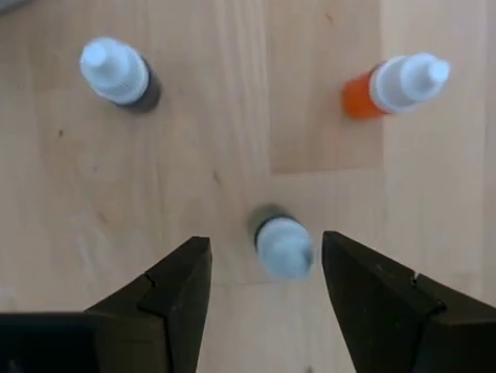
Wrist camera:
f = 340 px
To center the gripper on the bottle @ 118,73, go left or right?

left

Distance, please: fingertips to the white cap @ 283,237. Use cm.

0.7 cm

